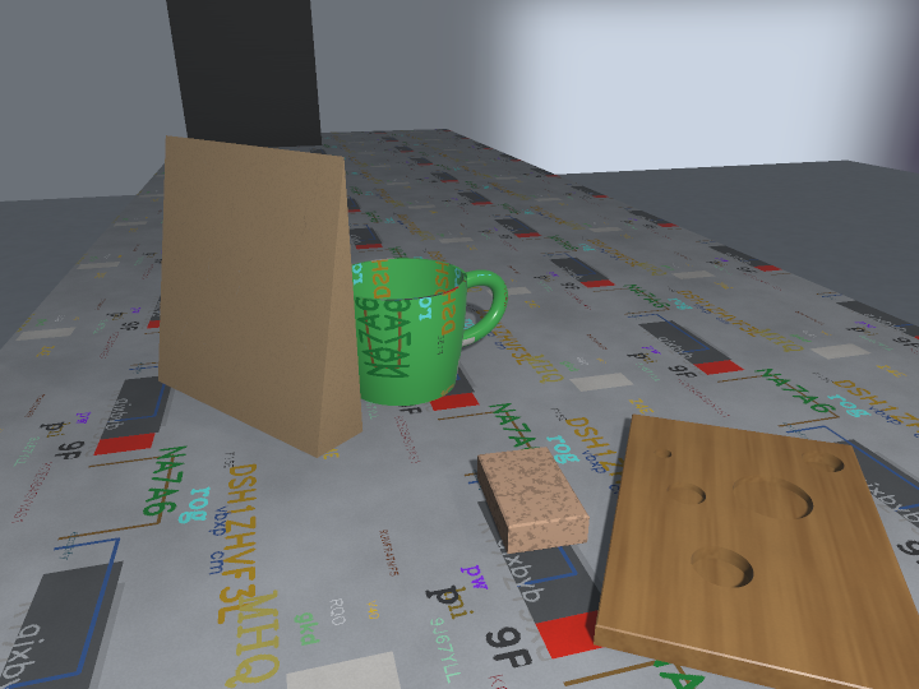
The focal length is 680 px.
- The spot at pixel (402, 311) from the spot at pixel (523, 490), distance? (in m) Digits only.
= 0.117
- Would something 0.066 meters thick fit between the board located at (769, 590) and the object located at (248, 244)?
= Yes.
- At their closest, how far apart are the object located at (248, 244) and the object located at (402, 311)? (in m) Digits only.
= 0.019
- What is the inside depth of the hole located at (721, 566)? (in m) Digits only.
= 0.006
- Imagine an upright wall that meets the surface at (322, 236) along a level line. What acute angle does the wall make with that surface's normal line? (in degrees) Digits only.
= 77
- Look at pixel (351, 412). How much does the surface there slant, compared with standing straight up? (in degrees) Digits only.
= 0
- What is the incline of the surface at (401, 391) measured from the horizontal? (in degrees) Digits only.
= 81
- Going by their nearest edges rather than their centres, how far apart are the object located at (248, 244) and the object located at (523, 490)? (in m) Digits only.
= 0.073
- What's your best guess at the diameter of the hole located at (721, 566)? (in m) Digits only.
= 0.022
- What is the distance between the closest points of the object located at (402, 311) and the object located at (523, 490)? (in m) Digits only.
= 0.076
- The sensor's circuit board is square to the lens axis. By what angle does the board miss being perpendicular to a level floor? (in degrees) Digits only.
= 23
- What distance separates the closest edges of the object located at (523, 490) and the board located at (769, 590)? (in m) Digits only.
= 0.009
